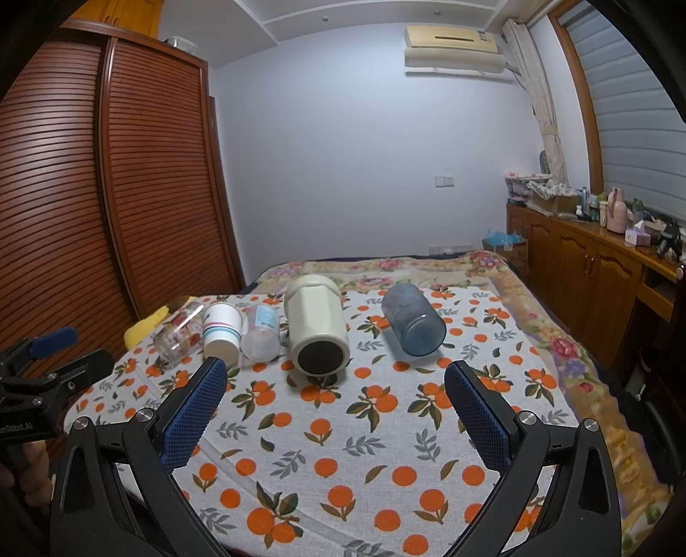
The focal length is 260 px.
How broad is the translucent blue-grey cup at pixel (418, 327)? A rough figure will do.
roughly 6 cm
